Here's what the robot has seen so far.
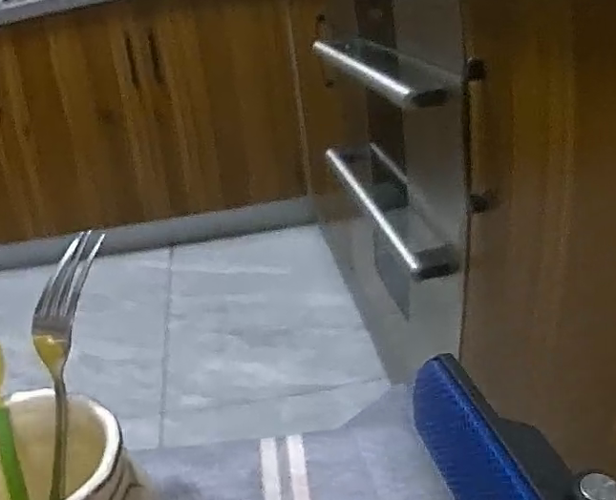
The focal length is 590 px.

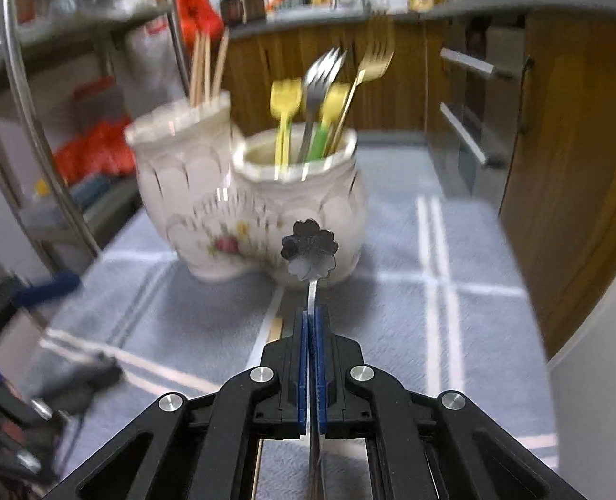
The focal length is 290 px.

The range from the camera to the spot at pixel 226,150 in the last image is 18 centimetres.
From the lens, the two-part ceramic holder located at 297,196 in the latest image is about 16 centimetres away.
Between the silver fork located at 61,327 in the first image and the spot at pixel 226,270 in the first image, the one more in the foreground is the silver fork located at 61,327 in the first image.
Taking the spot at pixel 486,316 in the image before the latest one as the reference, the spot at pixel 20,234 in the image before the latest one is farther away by 100 centimetres.
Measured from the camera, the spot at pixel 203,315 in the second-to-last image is 140 centimetres away.
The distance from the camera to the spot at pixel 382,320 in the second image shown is 19 centimetres.
